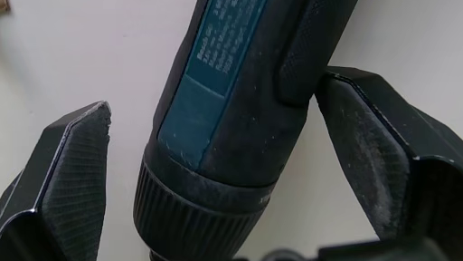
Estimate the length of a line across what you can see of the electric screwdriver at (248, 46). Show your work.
Physical size ≈ 3.4 cm
Edges: (191, 21), (319, 78)
Size in the image = √((319 − 191)² + (78 − 21)²) = 140 px
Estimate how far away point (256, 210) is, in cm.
9.6
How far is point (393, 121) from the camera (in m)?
0.07
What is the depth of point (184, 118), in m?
0.09
